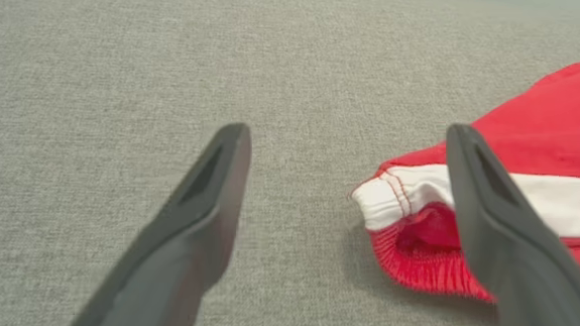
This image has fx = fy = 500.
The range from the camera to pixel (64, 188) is 0.217 m.
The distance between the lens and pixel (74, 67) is 0.277 m.
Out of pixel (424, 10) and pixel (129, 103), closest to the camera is pixel (129, 103).
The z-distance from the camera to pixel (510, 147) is 0.229 m.
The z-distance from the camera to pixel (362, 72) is 0.304 m.
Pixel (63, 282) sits 0.189 m from the camera.
